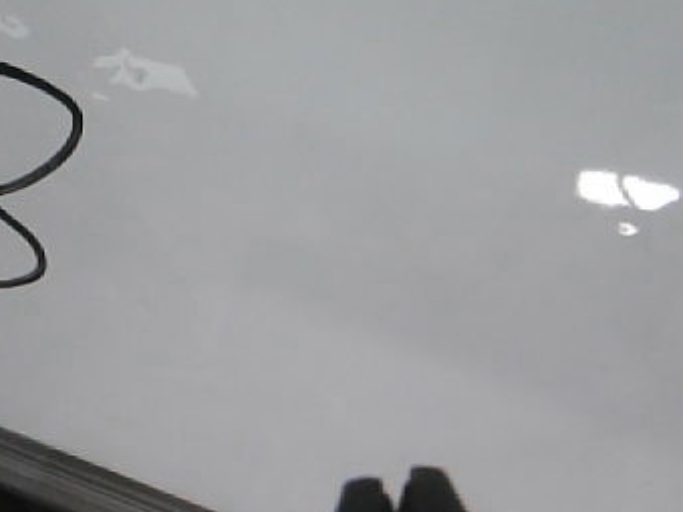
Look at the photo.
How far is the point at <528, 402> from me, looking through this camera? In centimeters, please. 28.7 cm
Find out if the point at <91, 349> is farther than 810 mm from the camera No
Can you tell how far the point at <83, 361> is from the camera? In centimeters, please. 34.3 cm
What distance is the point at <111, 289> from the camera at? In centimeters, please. 33.4 cm
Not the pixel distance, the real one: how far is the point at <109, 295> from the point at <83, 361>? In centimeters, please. 2.7 cm
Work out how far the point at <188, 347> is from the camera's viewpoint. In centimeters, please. 32.7 cm
